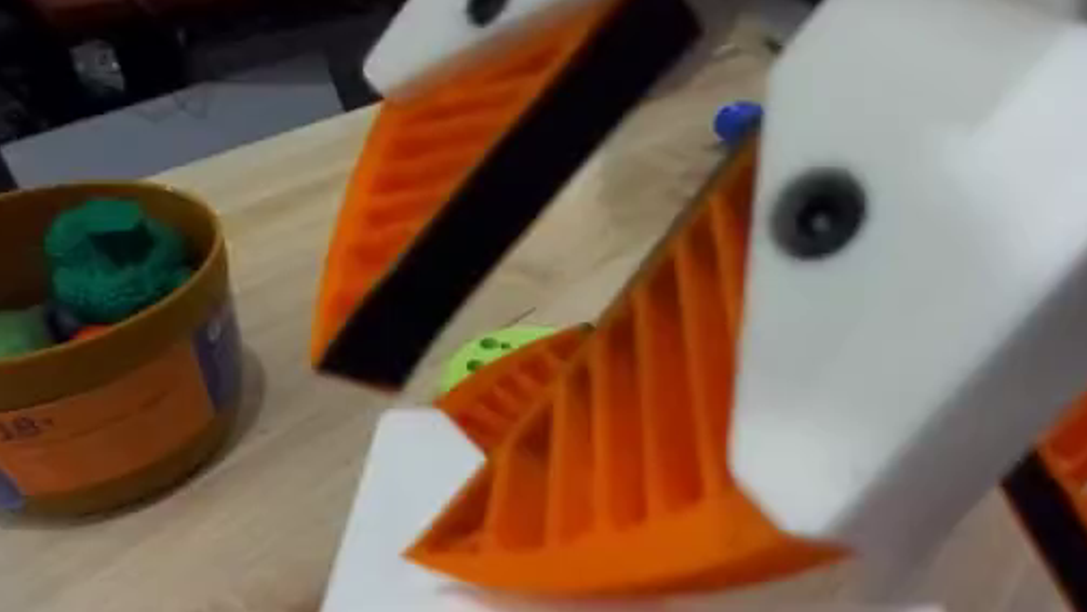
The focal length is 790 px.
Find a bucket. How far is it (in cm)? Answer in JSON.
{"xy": [76, 424], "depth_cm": 30.4}
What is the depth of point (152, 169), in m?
1.309
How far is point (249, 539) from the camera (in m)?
0.341
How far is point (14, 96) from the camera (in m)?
2.729
